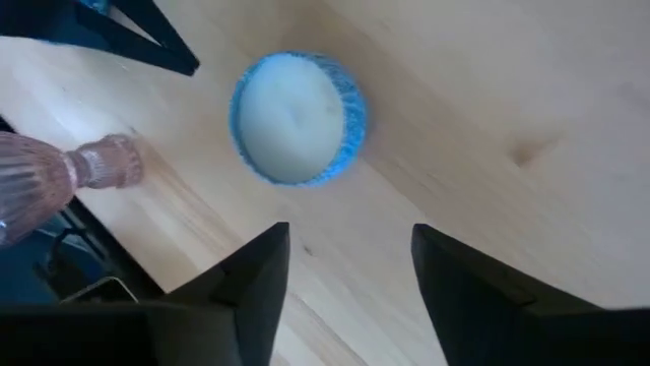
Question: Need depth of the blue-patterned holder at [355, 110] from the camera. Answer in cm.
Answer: 14.5 cm.

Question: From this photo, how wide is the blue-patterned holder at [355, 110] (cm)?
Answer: That'd be about 6.4 cm.

